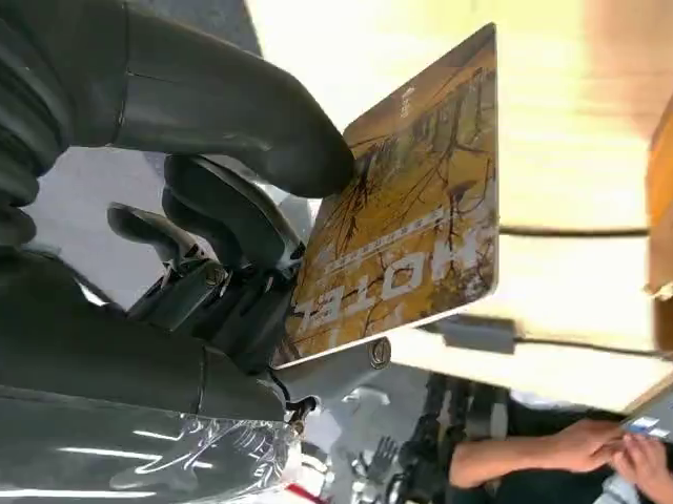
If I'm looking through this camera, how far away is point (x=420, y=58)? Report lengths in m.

around 0.219 m

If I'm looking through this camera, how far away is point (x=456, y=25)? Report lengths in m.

around 0.200 m

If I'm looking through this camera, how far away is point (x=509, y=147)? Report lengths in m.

around 0.251 m

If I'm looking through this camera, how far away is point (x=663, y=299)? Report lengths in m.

around 0.156 m

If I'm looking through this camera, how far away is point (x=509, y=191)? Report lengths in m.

around 0.282 m

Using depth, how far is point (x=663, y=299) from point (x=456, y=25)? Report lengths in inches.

around 5.5 in

